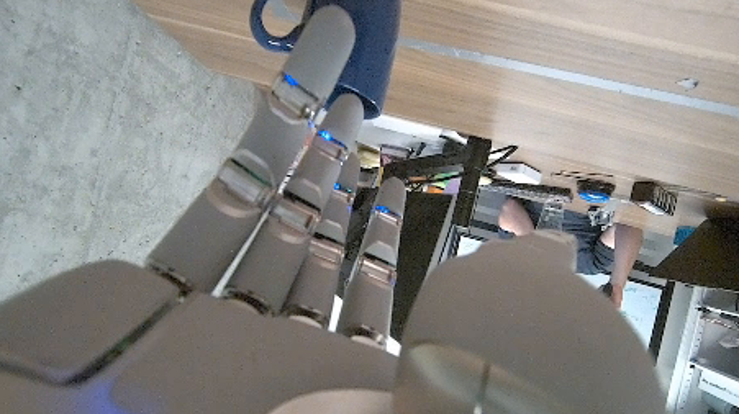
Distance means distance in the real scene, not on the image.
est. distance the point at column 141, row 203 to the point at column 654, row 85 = 71.1 cm
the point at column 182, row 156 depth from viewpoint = 68.8 cm
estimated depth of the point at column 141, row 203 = 60.6 cm
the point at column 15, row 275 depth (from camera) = 41.9 cm
